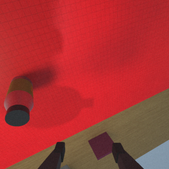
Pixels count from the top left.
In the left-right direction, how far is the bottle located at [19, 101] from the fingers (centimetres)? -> Left: 10.1 centimetres.
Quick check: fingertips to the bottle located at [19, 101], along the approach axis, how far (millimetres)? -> 30 millimetres.
